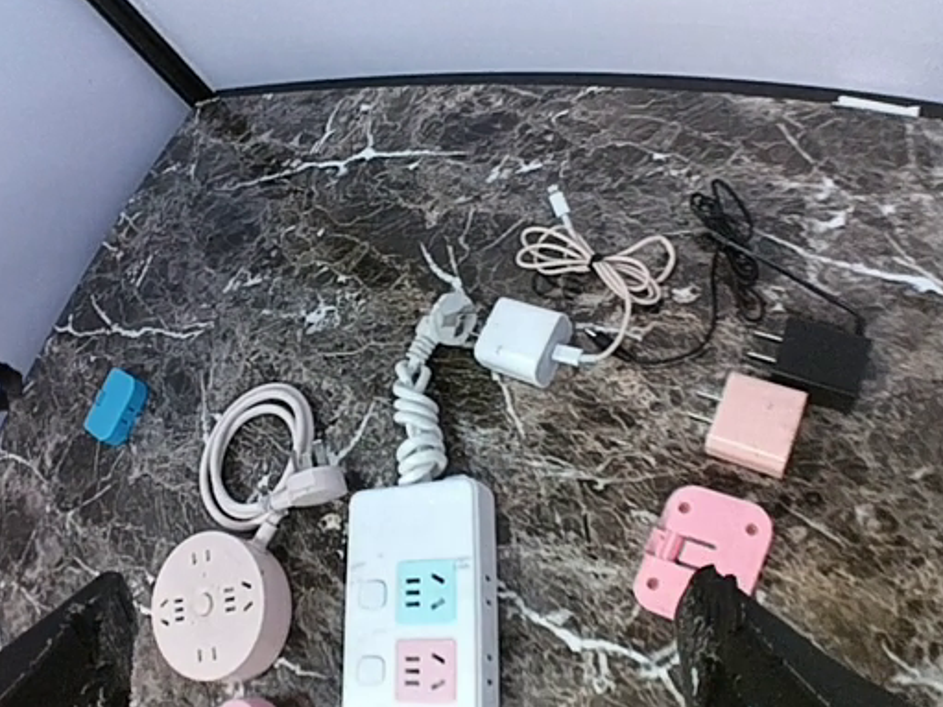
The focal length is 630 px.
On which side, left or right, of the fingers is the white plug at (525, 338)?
right

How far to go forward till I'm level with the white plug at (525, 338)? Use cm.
24.6 centimeters

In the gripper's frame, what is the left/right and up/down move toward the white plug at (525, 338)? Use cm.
right: 6.7 centimeters; down: 8.7 centimeters

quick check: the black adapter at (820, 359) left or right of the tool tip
right

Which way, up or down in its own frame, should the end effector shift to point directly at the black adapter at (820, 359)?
down

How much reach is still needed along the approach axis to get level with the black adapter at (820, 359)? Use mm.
165 millimeters

